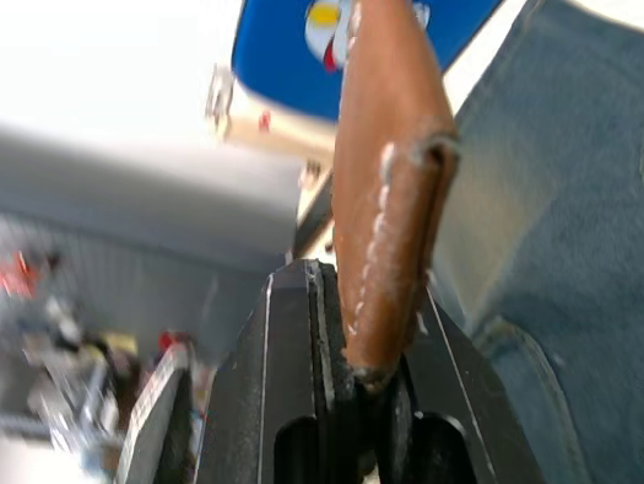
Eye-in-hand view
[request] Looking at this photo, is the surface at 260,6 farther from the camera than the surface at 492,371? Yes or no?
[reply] yes
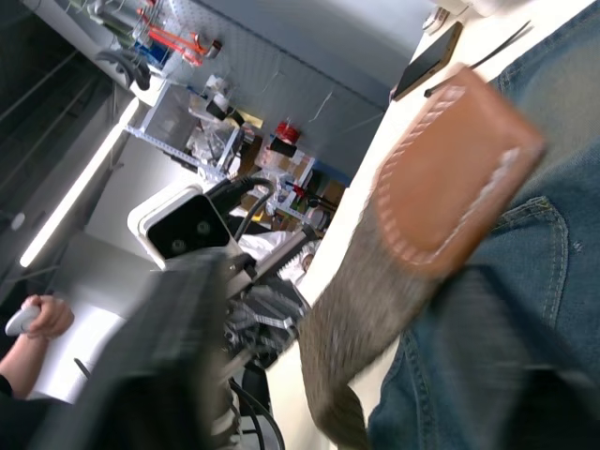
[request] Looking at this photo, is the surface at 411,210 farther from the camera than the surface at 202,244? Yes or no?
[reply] no
